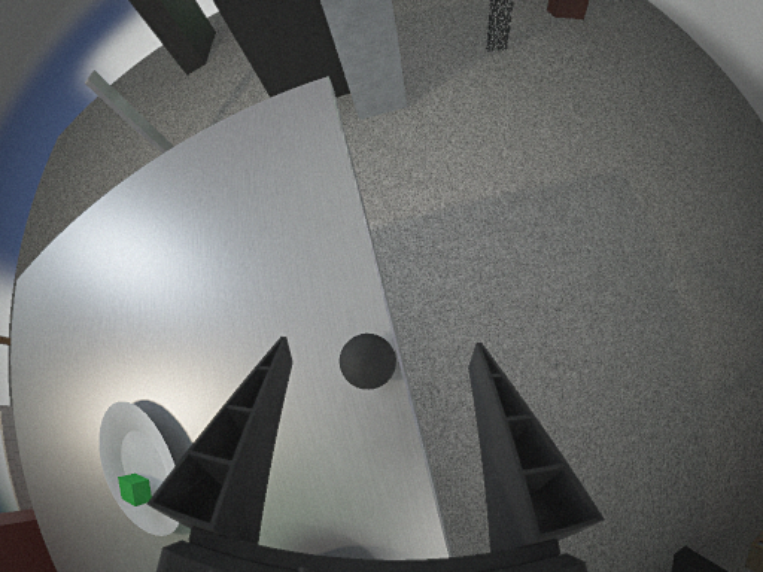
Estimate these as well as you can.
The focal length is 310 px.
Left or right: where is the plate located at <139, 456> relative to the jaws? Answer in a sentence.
In the photo, the plate located at <139, 456> is found to the left of the gripper.
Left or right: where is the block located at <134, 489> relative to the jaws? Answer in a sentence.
In the photo, the block located at <134, 489> is found to the left of the gripper.
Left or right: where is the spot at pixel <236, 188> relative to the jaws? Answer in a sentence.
In the photo, the spot at pixel <236, 188> is found to the left of the gripper.
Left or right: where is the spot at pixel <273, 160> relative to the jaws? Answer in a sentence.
In the photo, the spot at pixel <273, 160> is found to the left of the gripper.
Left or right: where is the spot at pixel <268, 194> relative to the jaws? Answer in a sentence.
In the photo, the spot at pixel <268, 194> is found to the left of the gripper.
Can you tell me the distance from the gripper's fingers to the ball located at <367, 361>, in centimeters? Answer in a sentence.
From the fingertips, the distance to the ball located at <367, 361> comes to 5.9cm.
